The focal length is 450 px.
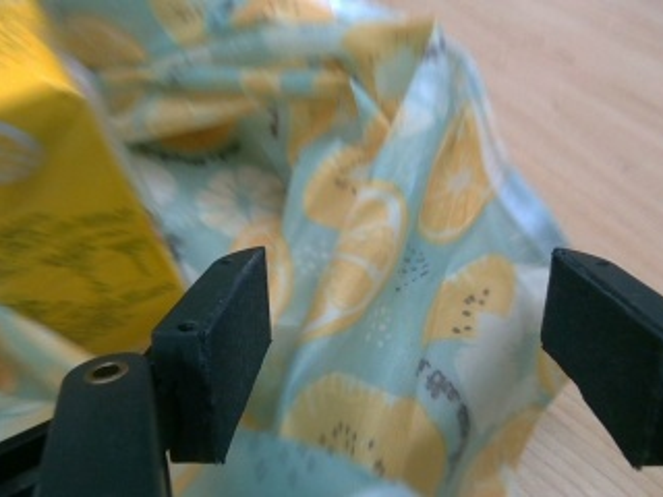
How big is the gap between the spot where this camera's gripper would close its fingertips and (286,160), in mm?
111

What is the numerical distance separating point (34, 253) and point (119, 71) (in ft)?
0.393

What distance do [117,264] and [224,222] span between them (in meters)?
0.069

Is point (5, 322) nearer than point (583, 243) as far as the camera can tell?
Yes

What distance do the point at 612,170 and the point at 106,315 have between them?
24.2 cm

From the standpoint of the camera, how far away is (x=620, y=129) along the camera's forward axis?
24.6 cm

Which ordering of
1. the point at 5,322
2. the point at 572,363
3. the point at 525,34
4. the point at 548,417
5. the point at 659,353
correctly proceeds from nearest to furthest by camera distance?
the point at 659,353 → the point at 572,363 → the point at 5,322 → the point at 548,417 → the point at 525,34

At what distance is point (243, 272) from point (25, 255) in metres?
0.067

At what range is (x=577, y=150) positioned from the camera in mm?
235

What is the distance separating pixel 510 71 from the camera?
272 millimetres

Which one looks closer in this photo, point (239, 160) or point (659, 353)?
point (659, 353)

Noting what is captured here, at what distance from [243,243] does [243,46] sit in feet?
0.277

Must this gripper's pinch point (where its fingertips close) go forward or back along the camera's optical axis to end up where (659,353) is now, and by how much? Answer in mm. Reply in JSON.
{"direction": "back", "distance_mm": 48}

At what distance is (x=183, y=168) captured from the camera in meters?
0.213

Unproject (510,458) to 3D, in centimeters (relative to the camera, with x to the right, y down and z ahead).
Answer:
(6.0, 7.0, 14.5)

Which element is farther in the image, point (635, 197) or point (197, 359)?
point (635, 197)

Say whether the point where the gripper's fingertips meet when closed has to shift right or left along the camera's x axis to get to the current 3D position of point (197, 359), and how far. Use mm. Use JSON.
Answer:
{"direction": "left", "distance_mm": 37}

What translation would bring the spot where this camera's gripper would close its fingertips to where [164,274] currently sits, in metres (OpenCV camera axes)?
(-0.069, 0.002, 0.032)

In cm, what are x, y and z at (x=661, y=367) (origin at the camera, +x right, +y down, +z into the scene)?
(4.9, 1.8, 6.3)

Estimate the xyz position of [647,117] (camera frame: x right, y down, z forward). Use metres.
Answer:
(0.189, -0.079, 0.254)

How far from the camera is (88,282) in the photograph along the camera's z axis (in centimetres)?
13.2

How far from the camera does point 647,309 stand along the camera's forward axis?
6.8cm

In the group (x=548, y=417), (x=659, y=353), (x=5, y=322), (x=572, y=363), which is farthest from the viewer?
(x=548, y=417)

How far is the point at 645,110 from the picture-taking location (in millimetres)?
257

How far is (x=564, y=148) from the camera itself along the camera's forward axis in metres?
0.236

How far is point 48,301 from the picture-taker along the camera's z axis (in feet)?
0.410

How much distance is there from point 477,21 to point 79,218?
0.289 meters
